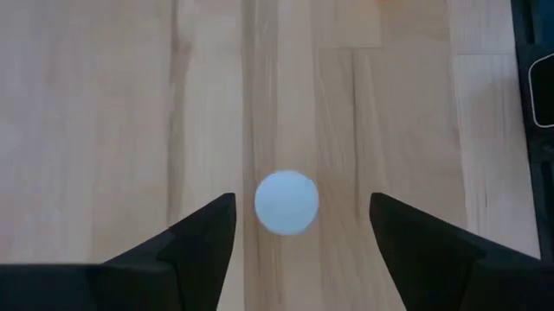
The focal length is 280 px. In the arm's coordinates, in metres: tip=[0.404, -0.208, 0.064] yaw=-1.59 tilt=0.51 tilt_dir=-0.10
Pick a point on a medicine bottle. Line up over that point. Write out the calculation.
Medicine bottle: pixel (286, 200)
Spot straight below the gripper: (303, 206)
Offset right in the picture ≈ -0.007 m
Offset up in the picture ≈ 0.003 m
Picture right, in the arm's axes = (cos(yaw), sin(yaw)) = (cos(-1.59), sin(-1.59)) = (-0.019, -1.000)
Picture up, in the arm's axes = (-sin(yaw), cos(yaw)) = (1.000, -0.019)
Move = offset right × picture right + offset up × picture up = -0.007 × (-0.019, -1.000) + 0.003 × (1.000, -0.019) = (0.003, 0.007) m
Target = tip + move = (0.404, -0.208) + (0.003, 0.007) = (0.407, -0.201) m
Distance to move = √(0.003² + 0.007²) = 0.008 m
Already lined up (within 0.02 m)? 0.008 < 0.02, so yes
